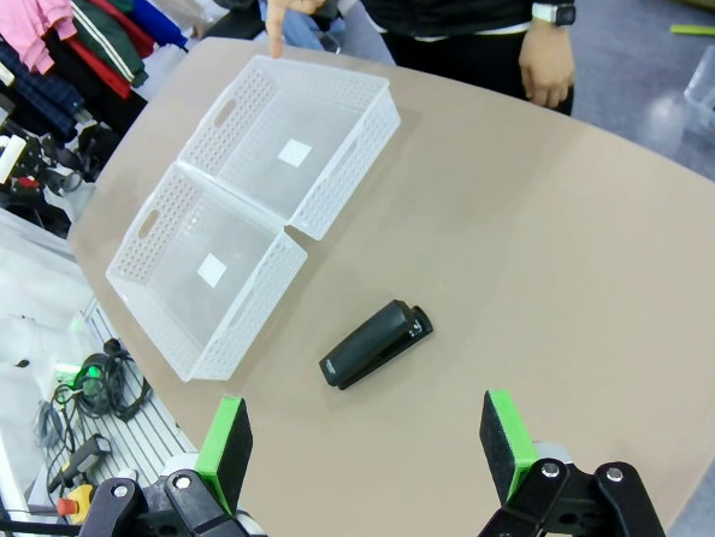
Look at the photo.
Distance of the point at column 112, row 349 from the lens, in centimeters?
84.5 cm.
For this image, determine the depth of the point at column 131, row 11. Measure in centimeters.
148.3 cm.
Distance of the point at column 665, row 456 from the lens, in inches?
11.7 in.
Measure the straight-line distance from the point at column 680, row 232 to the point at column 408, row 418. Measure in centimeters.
33.8 cm.
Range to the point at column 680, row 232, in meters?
0.356 m.
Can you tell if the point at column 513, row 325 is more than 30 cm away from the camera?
Yep.
